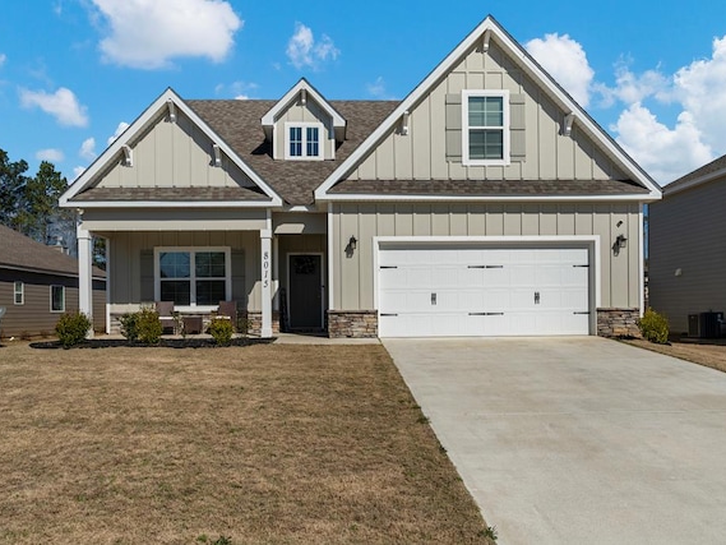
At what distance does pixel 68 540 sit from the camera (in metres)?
3.97

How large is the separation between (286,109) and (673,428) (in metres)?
13.6

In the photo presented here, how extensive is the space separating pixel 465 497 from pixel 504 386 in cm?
419

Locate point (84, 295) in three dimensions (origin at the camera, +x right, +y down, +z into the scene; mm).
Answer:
(-6506, 536, 13839)

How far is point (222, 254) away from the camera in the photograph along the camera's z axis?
15.8 m

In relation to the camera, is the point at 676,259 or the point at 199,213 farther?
the point at 676,259

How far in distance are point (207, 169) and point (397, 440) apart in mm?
10090

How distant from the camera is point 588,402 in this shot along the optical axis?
7957 mm

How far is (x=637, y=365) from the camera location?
10460mm

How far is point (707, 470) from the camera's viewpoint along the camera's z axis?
18.2ft

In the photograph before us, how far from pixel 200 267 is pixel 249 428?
987 cm

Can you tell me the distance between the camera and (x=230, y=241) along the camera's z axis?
15741 mm

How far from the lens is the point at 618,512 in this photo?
462 centimetres

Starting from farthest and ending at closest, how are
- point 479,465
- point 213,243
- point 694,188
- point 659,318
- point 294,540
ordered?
point 694,188, point 213,243, point 659,318, point 479,465, point 294,540

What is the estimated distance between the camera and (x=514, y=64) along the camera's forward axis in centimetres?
1410

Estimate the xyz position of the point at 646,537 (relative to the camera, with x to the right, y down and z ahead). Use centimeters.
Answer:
(198, 185, 419)

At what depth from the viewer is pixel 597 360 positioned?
35.6 feet

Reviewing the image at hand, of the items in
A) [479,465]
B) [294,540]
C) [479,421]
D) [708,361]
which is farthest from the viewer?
[708,361]

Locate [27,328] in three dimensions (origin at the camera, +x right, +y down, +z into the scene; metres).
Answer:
(-12.62, 2.11, 22.23)

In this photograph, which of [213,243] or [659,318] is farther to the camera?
[213,243]

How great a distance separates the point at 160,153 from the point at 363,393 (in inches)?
360

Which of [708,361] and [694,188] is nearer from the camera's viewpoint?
[708,361]

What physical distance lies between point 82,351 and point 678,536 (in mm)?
11007
